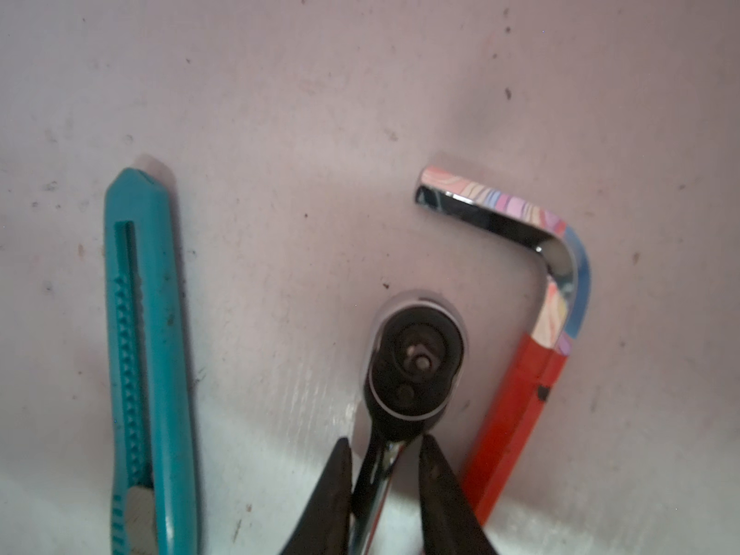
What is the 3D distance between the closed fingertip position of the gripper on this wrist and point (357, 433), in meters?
0.01

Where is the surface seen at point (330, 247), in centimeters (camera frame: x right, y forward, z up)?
(-1.2, 9.8, 0.9)

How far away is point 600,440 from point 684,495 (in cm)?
2.3

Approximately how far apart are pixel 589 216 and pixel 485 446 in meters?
0.07

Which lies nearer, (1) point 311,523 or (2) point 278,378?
(1) point 311,523

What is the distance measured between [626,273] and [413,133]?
0.07m

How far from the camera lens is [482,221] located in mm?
82

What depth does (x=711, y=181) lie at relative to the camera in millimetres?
71

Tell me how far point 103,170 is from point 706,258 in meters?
0.19

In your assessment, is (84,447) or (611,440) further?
(84,447)

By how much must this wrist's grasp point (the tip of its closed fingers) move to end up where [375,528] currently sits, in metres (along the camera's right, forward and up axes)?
(-0.001, 0.004, -0.025)

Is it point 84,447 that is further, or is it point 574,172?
point 84,447

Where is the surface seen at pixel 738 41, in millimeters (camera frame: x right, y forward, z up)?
(84, 68, 50)

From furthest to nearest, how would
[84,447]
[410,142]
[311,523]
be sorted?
[84,447]
[410,142]
[311,523]

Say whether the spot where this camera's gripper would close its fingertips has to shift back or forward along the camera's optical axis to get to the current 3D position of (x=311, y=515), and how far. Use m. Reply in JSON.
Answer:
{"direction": "back", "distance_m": 0.029}

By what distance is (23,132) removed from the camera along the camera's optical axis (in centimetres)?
12.9

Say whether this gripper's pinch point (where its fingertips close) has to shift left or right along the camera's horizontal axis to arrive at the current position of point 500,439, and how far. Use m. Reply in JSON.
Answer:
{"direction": "right", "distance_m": 0.034}

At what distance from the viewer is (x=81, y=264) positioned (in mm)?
127

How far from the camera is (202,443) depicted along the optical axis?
119mm

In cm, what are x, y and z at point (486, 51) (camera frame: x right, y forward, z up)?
(3.1, 8.2, 5.7)

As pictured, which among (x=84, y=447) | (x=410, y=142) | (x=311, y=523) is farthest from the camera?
(x=84, y=447)

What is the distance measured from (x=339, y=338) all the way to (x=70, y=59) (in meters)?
0.14

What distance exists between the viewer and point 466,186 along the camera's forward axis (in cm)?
8.5

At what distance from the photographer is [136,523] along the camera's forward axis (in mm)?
111

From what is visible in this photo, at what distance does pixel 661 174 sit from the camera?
0.241ft

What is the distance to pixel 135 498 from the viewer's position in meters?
0.11

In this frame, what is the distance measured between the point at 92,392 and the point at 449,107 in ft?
0.56
